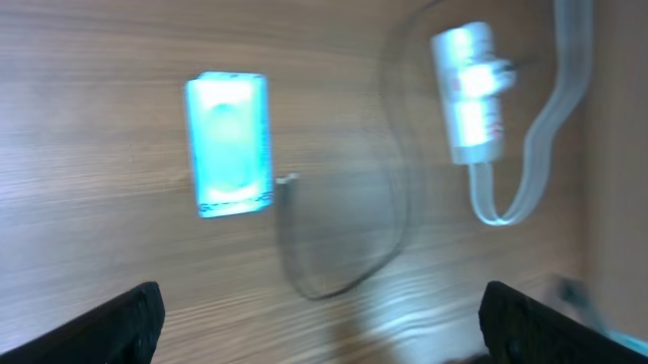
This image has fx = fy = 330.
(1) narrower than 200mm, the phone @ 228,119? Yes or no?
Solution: yes
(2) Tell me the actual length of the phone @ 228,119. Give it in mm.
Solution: 154mm
